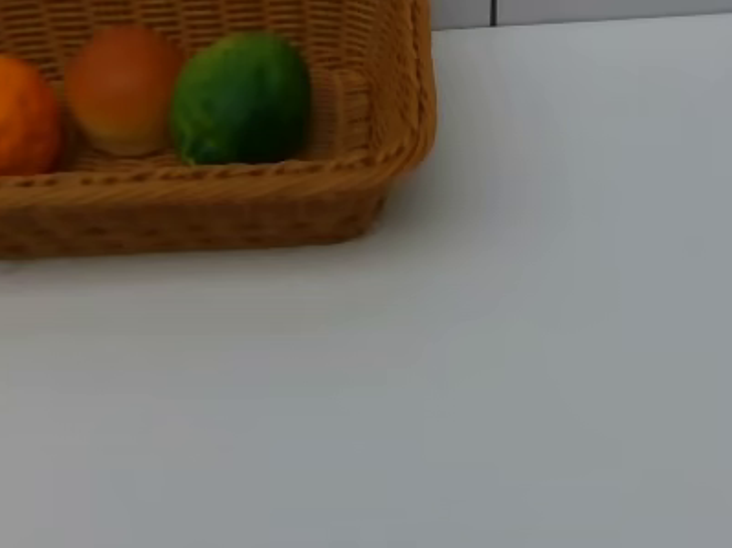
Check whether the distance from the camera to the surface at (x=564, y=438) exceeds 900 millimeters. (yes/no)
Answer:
No.
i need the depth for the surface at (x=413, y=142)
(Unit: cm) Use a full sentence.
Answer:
Looking through the camera, the surface at (x=413, y=142) is about 50.5 centimeters away.
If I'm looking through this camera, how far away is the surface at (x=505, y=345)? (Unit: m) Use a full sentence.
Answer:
Looking through the camera, the surface at (x=505, y=345) is about 0.494 meters away.
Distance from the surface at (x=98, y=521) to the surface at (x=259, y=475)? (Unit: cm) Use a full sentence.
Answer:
The segment joining the surface at (x=259, y=475) and the surface at (x=98, y=521) has a length of 6.7 centimeters.
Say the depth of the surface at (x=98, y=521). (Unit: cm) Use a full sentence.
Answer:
From the viewpoint of this photo, the surface at (x=98, y=521) is 44.6 centimeters away.
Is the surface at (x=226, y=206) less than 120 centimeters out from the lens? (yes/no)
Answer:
Yes.
